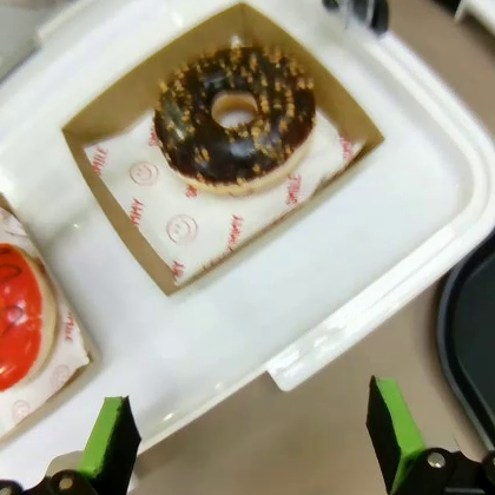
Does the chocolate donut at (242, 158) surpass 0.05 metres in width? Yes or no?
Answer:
yes
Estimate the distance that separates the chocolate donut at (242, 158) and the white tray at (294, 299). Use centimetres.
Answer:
Estimated: 8.3 centimetres.
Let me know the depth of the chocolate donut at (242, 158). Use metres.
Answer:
0.215 metres or so.
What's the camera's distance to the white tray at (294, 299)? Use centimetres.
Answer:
The white tray at (294, 299) sits about 23.6 centimetres away.
